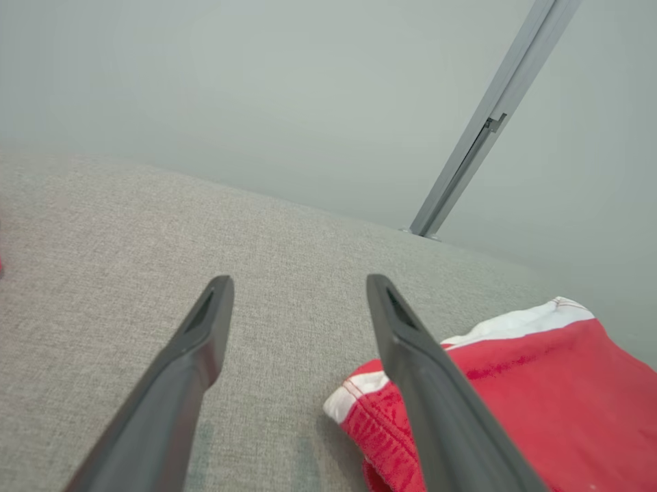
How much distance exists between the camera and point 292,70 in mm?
547

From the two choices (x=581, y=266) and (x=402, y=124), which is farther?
(x=581, y=266)

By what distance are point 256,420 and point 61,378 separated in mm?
90

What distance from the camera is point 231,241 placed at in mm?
266

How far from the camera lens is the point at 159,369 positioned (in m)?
0.07

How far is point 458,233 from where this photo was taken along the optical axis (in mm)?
752

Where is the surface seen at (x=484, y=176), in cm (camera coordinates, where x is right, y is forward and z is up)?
(30.5, 68.1, 13.6)

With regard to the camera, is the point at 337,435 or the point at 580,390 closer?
the point at 337,435

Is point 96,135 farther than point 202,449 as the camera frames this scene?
Yes

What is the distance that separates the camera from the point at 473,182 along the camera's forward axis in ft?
2.25

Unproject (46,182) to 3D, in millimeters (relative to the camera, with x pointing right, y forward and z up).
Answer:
(-230, 258, 52)

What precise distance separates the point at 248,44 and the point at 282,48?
0.05 metres

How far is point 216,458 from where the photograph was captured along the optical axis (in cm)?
13.4

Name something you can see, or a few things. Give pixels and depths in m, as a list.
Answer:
- garment (556, 402): 0.218 m

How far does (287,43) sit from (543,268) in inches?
28.92

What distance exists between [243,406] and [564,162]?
2.476 ft

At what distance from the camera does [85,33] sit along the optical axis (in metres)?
0.49

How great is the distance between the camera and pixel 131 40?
0.50 meters
